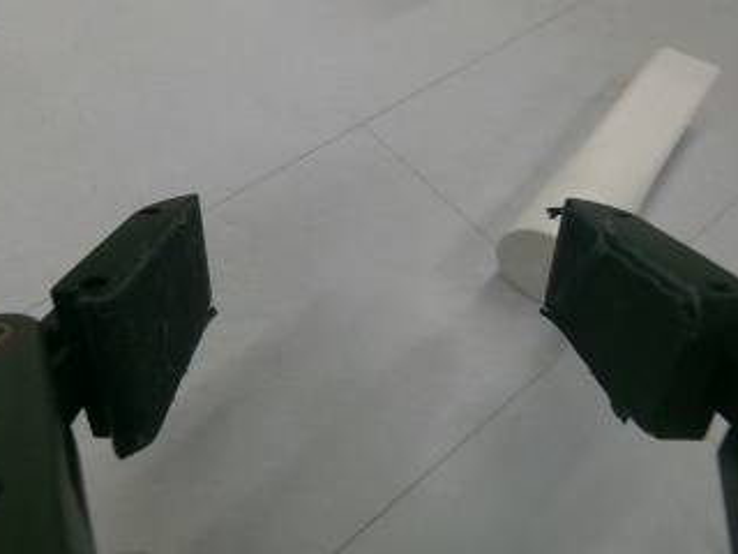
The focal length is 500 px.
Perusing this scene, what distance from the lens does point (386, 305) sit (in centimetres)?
13.1

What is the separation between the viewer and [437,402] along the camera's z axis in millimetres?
119

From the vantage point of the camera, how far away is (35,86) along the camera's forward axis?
17.1 centimetres

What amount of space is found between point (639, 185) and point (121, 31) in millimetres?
188

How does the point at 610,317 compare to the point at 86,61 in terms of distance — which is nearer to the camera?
the point at 610,317

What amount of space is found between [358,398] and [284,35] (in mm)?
141

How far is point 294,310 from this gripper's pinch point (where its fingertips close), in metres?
0.032

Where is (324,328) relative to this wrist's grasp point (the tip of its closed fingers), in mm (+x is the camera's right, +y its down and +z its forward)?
(-11, 18, 19)

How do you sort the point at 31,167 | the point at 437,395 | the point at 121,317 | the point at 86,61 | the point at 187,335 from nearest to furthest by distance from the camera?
the point at 121,317, the point at 187,335, the point at 437,395, the point at 31,167, the point at 86,61

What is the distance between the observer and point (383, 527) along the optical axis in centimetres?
10.5

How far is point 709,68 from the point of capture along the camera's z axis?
0.149 m

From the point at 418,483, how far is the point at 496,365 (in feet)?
0.112

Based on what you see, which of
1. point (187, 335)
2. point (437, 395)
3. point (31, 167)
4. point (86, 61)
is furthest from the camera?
point (86, 61)

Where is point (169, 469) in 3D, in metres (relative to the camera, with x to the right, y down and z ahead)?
(-0.044, 0.043, 0.109)

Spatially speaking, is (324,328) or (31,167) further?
(31,167)

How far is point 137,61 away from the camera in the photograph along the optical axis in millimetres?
178

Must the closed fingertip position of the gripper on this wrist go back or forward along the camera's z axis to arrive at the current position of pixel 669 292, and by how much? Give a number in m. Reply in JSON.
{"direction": "back", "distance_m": 0.034}

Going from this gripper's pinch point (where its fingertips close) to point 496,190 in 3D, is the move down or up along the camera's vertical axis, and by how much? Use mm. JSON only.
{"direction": "up", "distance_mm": 21}

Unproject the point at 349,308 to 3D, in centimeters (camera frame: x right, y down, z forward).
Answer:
(-0.5, 0.8, 13.0)

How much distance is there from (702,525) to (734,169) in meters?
0.106

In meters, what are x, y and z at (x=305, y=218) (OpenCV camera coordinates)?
(-0.019, -0.017, 0.145)

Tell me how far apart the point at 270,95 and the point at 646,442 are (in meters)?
0.149

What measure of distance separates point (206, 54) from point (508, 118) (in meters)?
0.111

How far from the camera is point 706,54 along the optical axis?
184 millimetres

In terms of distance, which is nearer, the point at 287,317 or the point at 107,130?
the point at 287,317

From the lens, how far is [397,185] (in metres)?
0.152

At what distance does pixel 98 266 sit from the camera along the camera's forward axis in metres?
0.074
